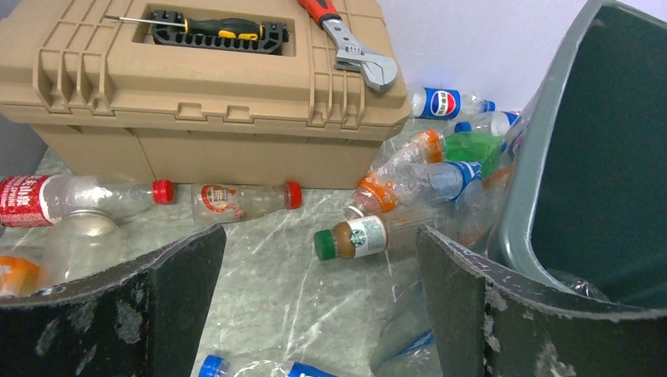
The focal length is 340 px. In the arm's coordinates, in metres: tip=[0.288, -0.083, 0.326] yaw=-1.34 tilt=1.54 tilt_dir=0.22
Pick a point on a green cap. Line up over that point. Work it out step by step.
Green cap: at (322, 237)
Where the gripper would land: (275, 362)
Offset right in the image ≈ 0.045 m
Offset up in the image ≈ 0.149 m
Image right, in the arm's axes = (cos(yaw), sin(yaw)) = (cos(-1.34), sin(-1.34)) = (0.229, -0.973)
Image up, in the arm's axes = (-sin(yaw), cos(yaw)) = (0.973, 0.229)
Move = offset right × image right + offset up × image up = 0.045 × (0.229, -0.973) + 0.149 × (0.973, 0.229) = (0.155, -0.010) m
New position = tip + move = (0.288, -0.083) + (0.155, -0.010) = (0.443, -0.093) m
Length of the move = √(0.155² + (-0.010)²) = 0.155 m
Already lined up (within 0.02 m)? 0.155 ≥ 0.02, so no
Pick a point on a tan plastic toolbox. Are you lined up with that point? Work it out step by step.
Tan plastic toolbox: at (149, 111)
Where the gripper would land: (275, 362)
Offset right in the image ≈ -0.161 m
Offset up in the image ≈ 0.195 m
Image right, in the arm's axes = (cos(yaw), sin(yaw)) = (cos(-1.34), sin(-1.34)) = (0.229, -0.973)
Image up, in the arm's axes = (-sin(yaw), cos(yaw)) = (0.973, 0.229)
Move = offset right × image right + offset up × image up = -0.161 × (0.229, -0.973) + 0.195 × (0.973, 0.229) = (0.153, 0.201) m
New position = tip + move = (0.288, -0.083) + (0.153, 0.201) = (0.441, 0.118) m
Length of the move = √(0.153² + 0.201²) = 0.253 m
Lined up (within 0.02 m)? 0.253 ≥ 0.02, so no
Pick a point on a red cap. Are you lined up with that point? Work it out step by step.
Red cap: at (292, 188)
Where the gripper would land: (275, 362)
Offset right in the image ≈ -0.001 m
Offset up in the image ≈ 0.224 m
Image right, in the arm's axes = (cos(yaw), sin(yaw)) = (cos(-1.34), sin(-1.34)) = (0.229, -0.973)
Image up, in the arm's axes = (-sin(yaw), cos(yaw)) = (0.973, 0.229)
Move = offset right × image right + offset up × image up = -0.001 × (0.229, -0.973) + 0.224 × (0.973, 0.229) = (0.218, 0.052) m
New position = tip + move = (0.288, -0.083) + (0.218, 0.052) = (0.506, -0.031) m
Length of the move = √(0.218² + 0.052²) = 0.224 m
Lined up (within 0.02 m)? 0.224 ≥ 0.02, so no
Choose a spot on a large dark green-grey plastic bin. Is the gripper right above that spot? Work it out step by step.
Large dark green-grey plastic bin: at (580, 225)
Where the gripper would land: (275, 362)
Offset right in the image ≈ 0.353 m
Offset up in the image ≈ 0.144 m
Image right, in the arm's axes = (cos(yaw), sin(yaw)) = (cos(-1.34), sin(-1.34)) = (0.229, -0.973)
Image up, in the arm's axes = (-sin(yaw), cos(yaw)) = (0.973, 0.229)
Move = offset right × image right + offset up × image up = 0.353 × (0.229, -0.973) + 0.144 × (0.973, 0.229) = (0.221, -0.310) m
New position = tip + move = (0.288, -0.083) + (0.221, -0.310) = (0.509, -0.393) m
Length of the move = √(0.221² + (-0.310)²) = 0.381 m
Lined up (within 0.02 m)? 0.381 ≥ 0.02, so no
